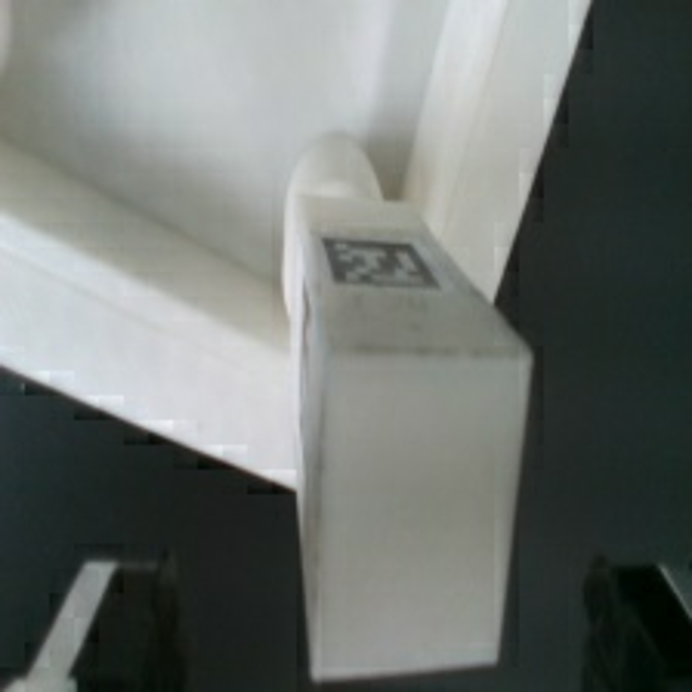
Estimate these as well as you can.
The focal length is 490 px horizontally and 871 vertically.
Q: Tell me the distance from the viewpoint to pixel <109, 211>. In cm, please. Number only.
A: 14.5
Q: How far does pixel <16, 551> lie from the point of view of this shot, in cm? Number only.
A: 18.9
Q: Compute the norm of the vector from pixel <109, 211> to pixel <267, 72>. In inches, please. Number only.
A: 2.1
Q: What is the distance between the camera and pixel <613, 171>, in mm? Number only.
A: 168
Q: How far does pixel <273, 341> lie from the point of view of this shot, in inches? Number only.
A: 5.7
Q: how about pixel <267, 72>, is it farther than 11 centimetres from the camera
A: yes
